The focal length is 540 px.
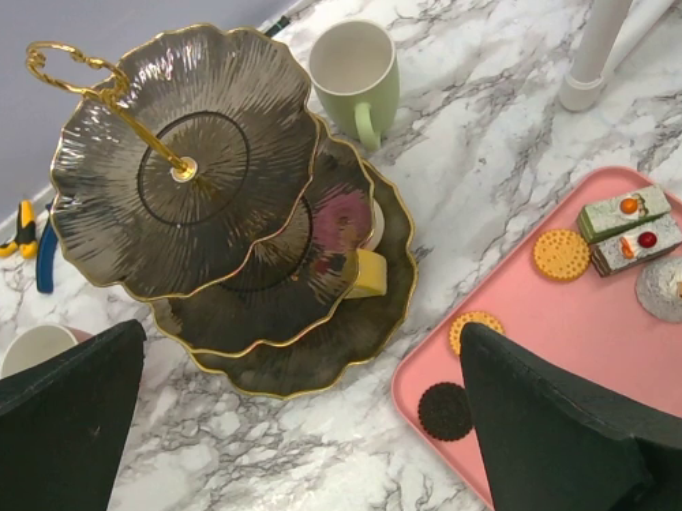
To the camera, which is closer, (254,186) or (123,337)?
(123,337)

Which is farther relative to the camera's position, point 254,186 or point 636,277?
point 636,277

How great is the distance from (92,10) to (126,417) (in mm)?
519

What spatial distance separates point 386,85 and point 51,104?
1.201 feet

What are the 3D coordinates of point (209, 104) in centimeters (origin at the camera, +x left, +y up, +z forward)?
(7.7, 8.8, 31.1)

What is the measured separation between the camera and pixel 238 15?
24.82 inches

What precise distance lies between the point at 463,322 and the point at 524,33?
0.32 meters

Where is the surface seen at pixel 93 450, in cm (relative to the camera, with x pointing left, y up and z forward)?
(5.4, -4.3, 11.4)

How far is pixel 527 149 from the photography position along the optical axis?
532 millimetres

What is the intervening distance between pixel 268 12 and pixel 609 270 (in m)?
0.48

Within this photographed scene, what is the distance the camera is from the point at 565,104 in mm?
522

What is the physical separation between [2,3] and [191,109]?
0.30 m

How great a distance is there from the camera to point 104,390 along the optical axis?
120mm

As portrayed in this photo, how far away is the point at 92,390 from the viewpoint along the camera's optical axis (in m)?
0.11

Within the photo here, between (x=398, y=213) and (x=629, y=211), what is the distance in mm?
193

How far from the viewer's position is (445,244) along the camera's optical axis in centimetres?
51.9

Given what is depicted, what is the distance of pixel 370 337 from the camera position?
0.48 m

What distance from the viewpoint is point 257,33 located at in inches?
12.20

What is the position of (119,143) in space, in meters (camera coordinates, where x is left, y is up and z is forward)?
(0.136, 0.069, 0.324)

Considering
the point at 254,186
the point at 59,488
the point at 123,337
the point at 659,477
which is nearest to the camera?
the point at 659,477

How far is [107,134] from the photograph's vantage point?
0.32 metres

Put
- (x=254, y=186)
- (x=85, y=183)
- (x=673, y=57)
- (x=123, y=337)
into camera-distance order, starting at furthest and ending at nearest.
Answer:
(x=673, y=57) → (x=85, y=183) → (x=254, y=186) → (x=123, y=337)

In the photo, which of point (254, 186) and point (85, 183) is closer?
point (254, 186)
